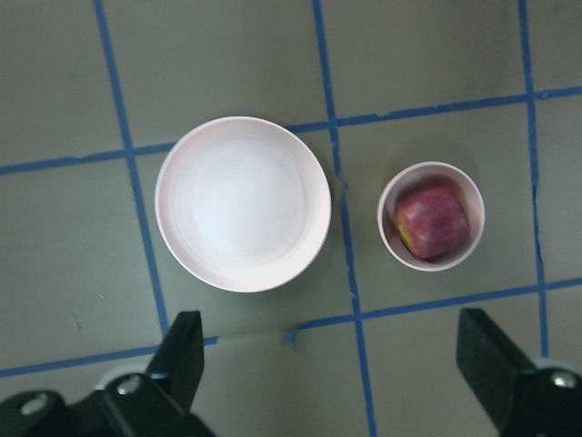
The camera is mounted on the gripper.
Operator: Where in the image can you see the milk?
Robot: I can't spot any milk.
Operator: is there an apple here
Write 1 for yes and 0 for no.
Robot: 1
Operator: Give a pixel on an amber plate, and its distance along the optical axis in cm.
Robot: I can't spot any amber plate.
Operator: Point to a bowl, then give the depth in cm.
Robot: <391, 238>, 48.5 cm
